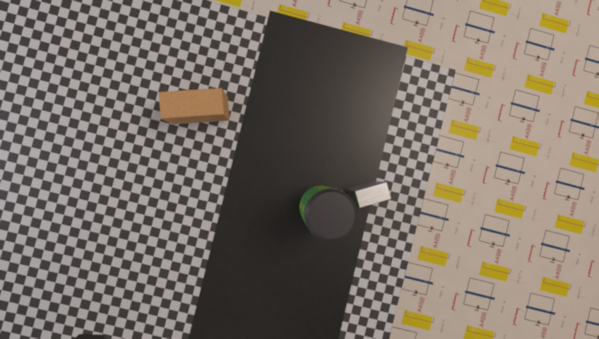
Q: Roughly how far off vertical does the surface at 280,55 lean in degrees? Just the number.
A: 90
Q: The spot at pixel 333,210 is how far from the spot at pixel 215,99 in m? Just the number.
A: 0.22
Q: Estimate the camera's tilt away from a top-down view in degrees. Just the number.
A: 3
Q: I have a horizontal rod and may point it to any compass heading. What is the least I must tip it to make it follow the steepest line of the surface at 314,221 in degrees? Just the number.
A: 0
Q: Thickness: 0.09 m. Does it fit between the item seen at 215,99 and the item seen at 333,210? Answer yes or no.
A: yes
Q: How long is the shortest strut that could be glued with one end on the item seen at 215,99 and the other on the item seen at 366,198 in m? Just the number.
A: 0.21
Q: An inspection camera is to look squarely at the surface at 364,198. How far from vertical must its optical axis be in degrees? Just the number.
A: 0
